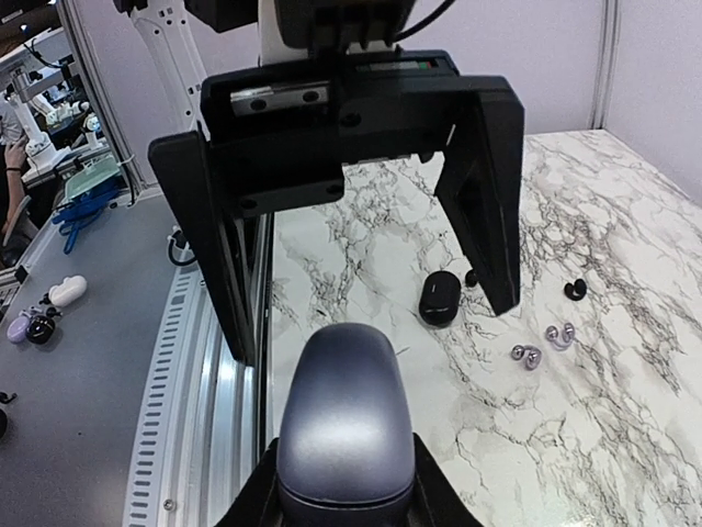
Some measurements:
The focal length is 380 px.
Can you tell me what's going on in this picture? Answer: A black robotic gripper hovers over a marble-patterned table with small earbuds and a dark case on it, while a shiny grey-purple rounded object sits in the foreground.
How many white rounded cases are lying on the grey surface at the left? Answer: Just one
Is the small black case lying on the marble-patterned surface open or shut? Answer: Shut
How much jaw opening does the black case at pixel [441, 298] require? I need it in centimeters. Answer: 3.9
